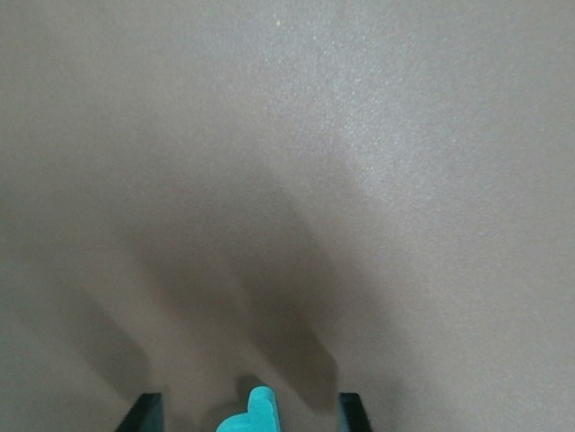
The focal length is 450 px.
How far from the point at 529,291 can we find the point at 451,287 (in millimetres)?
28

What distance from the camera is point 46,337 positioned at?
15.8 centimetres

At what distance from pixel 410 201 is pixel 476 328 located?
52 millimetres

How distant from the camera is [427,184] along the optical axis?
0.15 metres

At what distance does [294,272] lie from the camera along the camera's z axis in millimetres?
156

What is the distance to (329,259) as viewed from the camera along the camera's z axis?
6.11 inches

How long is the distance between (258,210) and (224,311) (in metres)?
0.04

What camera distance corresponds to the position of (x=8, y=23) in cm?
14.8

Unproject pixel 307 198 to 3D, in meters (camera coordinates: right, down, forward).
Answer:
(0.007, -0.006, 0.153)

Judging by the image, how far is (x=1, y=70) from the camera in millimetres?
150

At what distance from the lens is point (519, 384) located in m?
0.16

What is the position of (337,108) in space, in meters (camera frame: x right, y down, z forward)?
(0.017, -0.035, 0.150)

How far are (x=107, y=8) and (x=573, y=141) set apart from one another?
160 mm

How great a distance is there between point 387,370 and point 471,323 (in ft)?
0.11

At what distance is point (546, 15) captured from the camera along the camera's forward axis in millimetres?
147

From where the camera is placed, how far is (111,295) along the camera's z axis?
156 mm

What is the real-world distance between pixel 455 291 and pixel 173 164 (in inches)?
4.22

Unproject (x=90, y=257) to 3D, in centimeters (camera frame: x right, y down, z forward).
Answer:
(-7.0, 1.5, 15.5)
